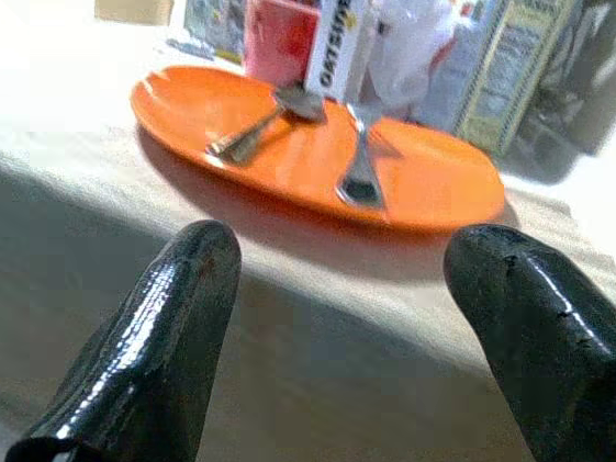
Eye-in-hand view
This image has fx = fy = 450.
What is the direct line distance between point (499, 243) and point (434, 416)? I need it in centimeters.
7.6 cm
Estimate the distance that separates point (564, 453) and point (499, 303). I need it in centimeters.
2.5 cm
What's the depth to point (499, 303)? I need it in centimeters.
8.2 cm
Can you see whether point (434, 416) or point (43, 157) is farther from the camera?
Point (43, 157)
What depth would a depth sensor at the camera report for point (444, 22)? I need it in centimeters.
39.4 cm
